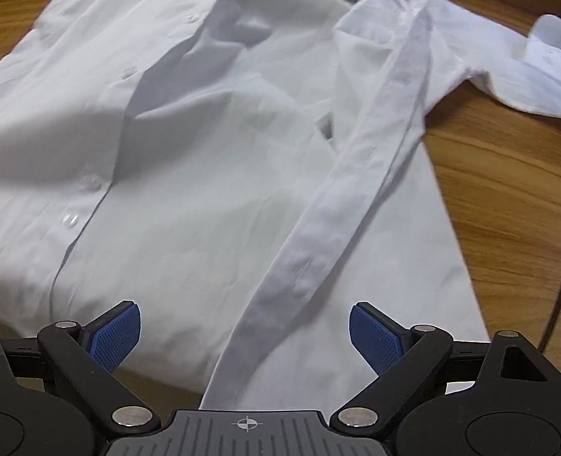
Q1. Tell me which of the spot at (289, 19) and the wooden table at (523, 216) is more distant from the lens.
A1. spot at (289, 19)

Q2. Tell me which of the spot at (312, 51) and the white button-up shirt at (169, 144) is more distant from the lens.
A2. spot at (312, 51)

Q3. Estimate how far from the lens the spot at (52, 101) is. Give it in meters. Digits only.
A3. 0.244

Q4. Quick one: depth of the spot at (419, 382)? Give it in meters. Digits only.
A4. 0.071

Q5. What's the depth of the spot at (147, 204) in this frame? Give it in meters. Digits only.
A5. 0.236

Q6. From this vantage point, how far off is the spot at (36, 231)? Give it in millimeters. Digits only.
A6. 228

